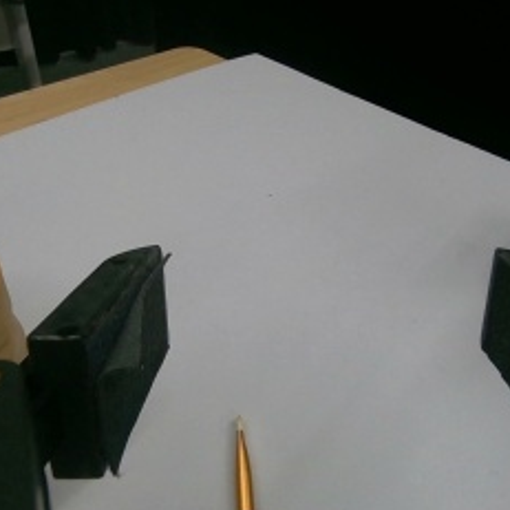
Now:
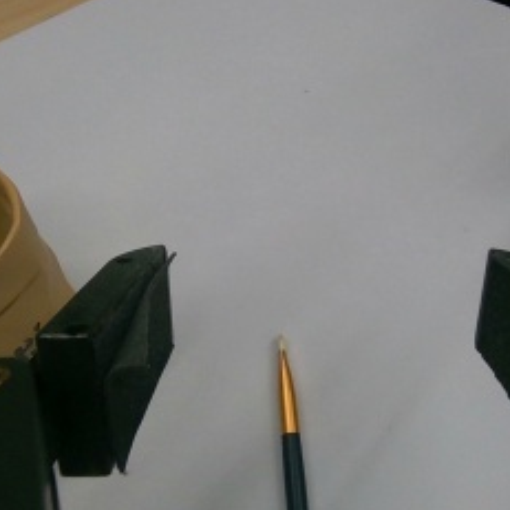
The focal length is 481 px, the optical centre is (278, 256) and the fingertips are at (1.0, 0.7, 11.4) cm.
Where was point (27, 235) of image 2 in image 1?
[2, 305]
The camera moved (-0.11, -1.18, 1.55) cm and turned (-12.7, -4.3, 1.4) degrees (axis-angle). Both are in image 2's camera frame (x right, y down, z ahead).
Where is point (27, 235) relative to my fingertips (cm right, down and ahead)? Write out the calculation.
Match in image 1: (2, 305)
Lens distortion: small
Corrected for the turn = (2, 305) rotated by (12.7, 4.3, -1.4) degrees = (48, 204)
Disparity in y = 204 − 235 = -31 px
Pixels from centre = 204 − 256 = -52 px
Depth = (focal length × move down − pixels from centre × move ahead) ÷ disparity = (481 × (-1.18) − (-52) × 1.55) ÷ (-31) = (-567.58 − (-80.6)) ÷ (-31) = -486.98 ÷ (-31) = 15.7 cm
Right of the camera = (x − centre x) × depth ÷ focal length = (27 − 278) × 15.7 ÷ 481 = -8.2 cm
Down from the camera = (y − centre y) × depth ÷ focal length = (235 − 256) × 15.7 ÷ 481 = -0.7 cm
From the fingertips = (right, down, depth) − fingertips = (-8.2, -0.7, 15.7) − (1.0, 0.7, 11.4) = (-9.2, -1.4, 4.3) cm
Is that point where the fingertips would close? no
